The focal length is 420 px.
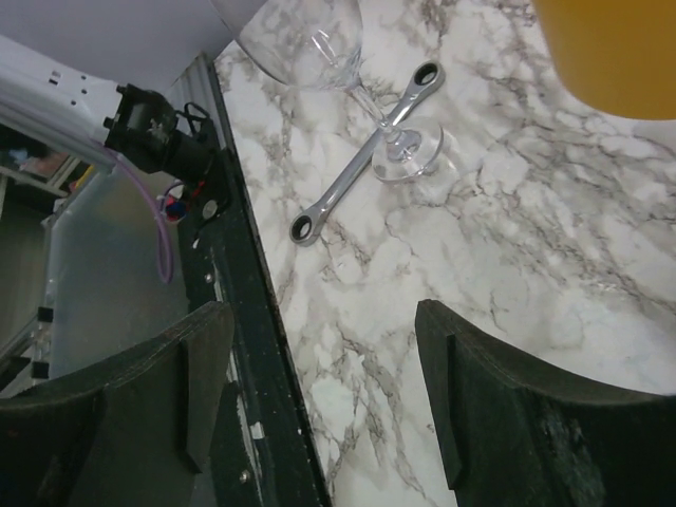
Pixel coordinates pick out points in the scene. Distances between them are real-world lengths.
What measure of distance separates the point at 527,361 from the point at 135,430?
0.261 feet

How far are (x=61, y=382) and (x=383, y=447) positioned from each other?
29.3 cm

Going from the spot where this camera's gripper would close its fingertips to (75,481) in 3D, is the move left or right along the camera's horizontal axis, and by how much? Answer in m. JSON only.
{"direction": "left", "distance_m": 0.034}

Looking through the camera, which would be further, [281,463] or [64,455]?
[281,463]

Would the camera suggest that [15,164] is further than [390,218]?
Yes

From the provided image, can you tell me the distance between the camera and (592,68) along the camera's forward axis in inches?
4.92

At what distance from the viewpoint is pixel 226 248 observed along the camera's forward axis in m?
0.529

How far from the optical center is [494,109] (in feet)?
1.194

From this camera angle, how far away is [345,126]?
1.545 ft

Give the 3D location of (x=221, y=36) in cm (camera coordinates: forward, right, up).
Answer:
(75.7, -22.0, 40.4)

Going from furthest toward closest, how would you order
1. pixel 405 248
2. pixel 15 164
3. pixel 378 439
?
pixel 15 164
pixel 405 248
pixel 378 439

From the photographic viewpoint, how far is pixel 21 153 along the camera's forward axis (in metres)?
2.182

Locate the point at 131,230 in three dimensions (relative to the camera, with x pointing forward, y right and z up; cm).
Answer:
(70.7, -35.9, 4.3)

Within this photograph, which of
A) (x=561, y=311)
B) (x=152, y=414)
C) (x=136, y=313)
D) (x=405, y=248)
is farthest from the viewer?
(x=136, y=313)

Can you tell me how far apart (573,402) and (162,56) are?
0.875 meters

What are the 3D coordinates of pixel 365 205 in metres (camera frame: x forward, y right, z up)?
(0.416, 0.025, 0.050)

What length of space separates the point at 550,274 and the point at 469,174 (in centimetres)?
11.2

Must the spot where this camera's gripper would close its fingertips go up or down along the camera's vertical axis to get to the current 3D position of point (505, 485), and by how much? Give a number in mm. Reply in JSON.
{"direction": "down", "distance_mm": 20}

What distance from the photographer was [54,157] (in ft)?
7.405

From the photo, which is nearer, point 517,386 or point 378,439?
point 517,386

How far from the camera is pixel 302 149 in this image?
0.504 metres

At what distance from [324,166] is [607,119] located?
27.3 centimetres

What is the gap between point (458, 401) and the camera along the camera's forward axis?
97 mm

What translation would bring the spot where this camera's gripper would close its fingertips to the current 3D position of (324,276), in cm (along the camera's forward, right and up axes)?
(27.0, -1.0, -0.1)

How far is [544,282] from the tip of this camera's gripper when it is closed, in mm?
211

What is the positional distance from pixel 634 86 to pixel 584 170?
0.680ft

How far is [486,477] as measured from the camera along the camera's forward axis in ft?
0.261
